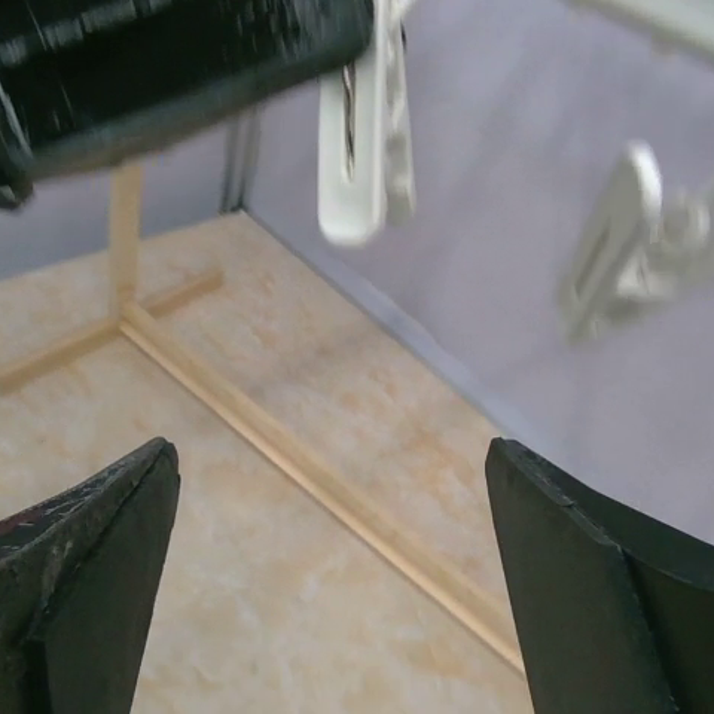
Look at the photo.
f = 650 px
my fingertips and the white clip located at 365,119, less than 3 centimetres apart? nope
